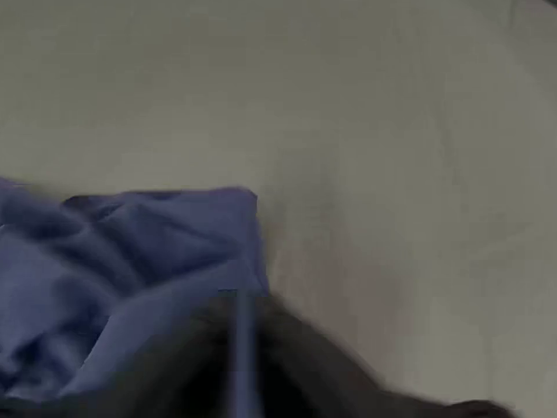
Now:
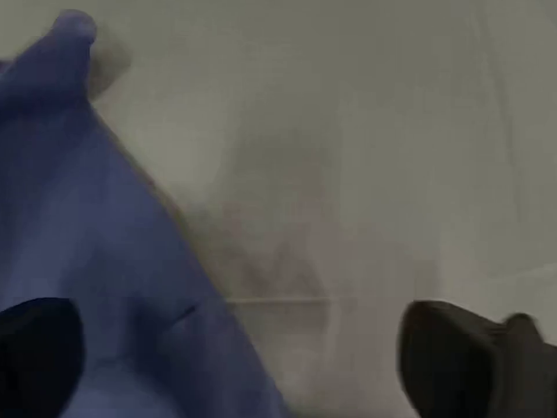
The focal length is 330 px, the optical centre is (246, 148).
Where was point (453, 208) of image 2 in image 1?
[441, 240]
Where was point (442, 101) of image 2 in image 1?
[417, 150]
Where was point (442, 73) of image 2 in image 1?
[412, 122]
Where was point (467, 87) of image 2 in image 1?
[439, 126]
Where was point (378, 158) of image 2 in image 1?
[366, 219]
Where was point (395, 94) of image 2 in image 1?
[373, 158]
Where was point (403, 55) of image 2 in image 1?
[375, 118]
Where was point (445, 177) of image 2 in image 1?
[429, 217]
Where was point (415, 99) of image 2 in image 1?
[391, 157]
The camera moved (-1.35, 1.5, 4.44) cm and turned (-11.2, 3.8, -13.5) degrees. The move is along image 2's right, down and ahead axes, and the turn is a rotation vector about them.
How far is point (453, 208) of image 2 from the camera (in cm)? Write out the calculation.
In image 1: (441, 240)
Lens distortion: too large to triangulate
Depth by eye ≈ 15.5 cm
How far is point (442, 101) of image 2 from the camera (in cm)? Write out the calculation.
In image 1: (417, 150)
Lens distortion: too large to triangulate
Depth by eye ≈ 19.2 cm
